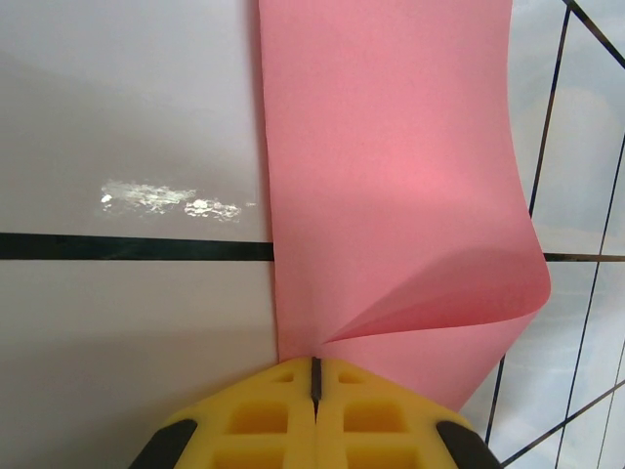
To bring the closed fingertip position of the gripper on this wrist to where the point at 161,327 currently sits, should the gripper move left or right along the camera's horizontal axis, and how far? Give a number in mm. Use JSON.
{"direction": "left", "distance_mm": 29}

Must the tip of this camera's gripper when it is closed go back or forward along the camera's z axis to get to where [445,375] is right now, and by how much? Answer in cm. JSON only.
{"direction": "forward", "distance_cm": 3.8}

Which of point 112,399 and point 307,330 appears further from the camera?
point 307,330

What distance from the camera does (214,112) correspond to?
0.071 m

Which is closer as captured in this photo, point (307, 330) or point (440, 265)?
point (307, 330)

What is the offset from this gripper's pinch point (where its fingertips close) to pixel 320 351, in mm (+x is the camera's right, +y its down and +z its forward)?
(1, -5, 3)

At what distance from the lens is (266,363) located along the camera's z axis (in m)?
0.088

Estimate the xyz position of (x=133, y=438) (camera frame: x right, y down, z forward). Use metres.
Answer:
(-0.033, 0.038, 0.071)

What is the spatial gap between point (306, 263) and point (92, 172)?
4.7 cm

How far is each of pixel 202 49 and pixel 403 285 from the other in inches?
3.16

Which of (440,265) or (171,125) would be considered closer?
(171,125)

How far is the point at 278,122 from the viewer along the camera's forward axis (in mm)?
80

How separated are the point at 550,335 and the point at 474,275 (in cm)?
9.2

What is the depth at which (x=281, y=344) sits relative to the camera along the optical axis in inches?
3.51

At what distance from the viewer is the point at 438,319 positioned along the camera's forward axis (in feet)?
0.407

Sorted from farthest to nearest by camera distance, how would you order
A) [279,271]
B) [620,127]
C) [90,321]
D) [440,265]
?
[620,127] → [440,265] → [279,271] → [90,321]

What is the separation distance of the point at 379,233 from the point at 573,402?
0.217 metres

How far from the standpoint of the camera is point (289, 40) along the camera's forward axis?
78 mm

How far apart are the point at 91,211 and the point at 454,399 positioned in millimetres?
131

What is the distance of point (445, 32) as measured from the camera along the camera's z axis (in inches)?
4.22

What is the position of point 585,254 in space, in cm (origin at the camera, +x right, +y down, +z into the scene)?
(14.7, 0.9, 20.5)

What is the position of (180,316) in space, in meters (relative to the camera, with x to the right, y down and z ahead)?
(-0.025, 0.015, 0.073)

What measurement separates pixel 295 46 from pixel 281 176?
2.7cm

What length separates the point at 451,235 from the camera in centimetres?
12.4

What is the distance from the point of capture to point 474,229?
13.1cm

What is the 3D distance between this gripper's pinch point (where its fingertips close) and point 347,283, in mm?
24

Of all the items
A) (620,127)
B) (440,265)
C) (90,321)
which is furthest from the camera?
(620,127)
